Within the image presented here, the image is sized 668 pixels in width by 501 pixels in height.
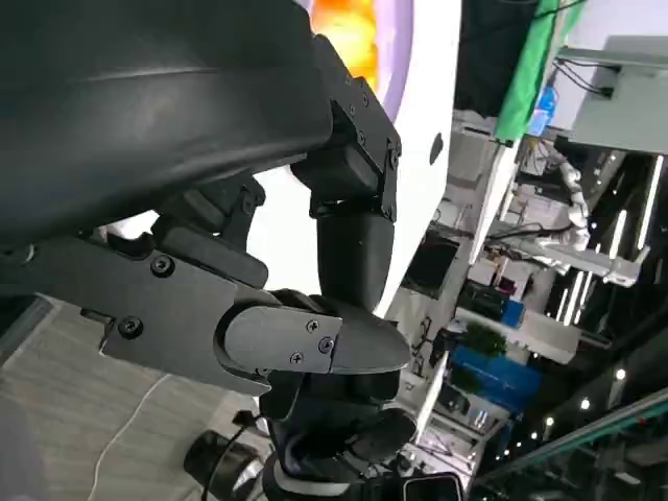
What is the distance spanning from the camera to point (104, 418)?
116.5 cm

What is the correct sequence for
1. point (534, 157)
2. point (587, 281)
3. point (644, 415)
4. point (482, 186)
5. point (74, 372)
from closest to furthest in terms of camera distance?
point (74, 372)
point (482, 186)
point (534, 157)
point (644, 415)
point (587, 281)

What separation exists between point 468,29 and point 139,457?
1.573 meters

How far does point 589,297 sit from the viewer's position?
5026 mm

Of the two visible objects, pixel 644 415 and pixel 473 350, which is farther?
pixel 473 350

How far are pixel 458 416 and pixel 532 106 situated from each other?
17.041ft

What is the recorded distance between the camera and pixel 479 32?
2.802 ft

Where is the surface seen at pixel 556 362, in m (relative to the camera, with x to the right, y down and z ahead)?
(2.703, 1.384, 5.077)

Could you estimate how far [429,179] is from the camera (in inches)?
28.81

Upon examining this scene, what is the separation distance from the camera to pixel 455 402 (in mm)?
5382

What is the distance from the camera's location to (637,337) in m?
4.194

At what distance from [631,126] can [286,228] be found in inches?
52.10

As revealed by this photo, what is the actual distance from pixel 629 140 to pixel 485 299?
435.1 cm

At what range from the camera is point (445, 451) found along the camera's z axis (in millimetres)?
5365

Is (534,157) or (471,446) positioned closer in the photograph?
(534,157)

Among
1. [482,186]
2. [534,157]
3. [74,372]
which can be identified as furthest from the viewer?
[534,157]

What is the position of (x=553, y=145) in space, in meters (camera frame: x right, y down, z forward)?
(1.216, -0.608, 2.319)

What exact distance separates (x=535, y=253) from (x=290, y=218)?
230.1cm

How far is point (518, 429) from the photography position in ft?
16.872

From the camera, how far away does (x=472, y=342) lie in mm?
5303

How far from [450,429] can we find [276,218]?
5789mm

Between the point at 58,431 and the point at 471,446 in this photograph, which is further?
the point at 471,446

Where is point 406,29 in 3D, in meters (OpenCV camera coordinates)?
(0.061, -0.204, 0.373)
